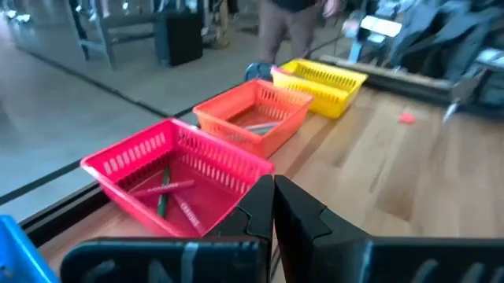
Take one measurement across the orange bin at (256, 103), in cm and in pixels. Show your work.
Physical span ≈ 13.3 cm
Edge pixels: (213, 98), (296, 130)
Apparent span = √((296 - 213)² + (130 - 98)²) = 89 px
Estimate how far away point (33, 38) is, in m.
3.884
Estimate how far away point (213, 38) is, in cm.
410.4
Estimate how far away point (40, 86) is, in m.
2.554
